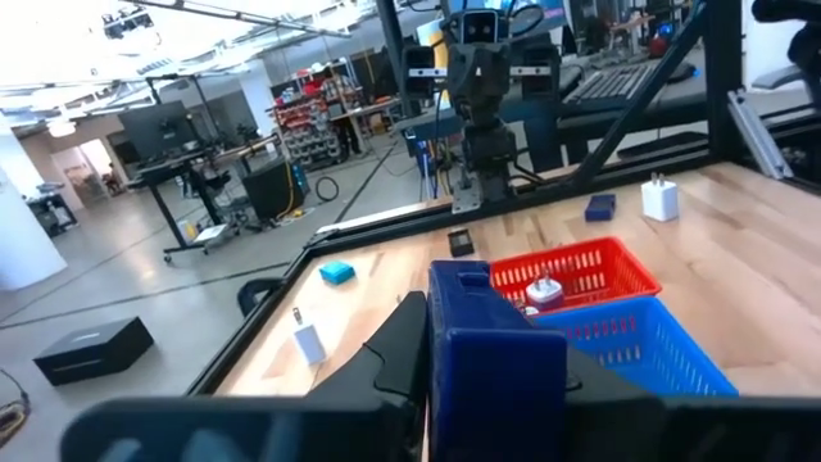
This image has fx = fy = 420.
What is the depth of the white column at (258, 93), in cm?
458.5
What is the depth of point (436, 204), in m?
0.81
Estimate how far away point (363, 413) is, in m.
0.04
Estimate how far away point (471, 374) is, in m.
0.06
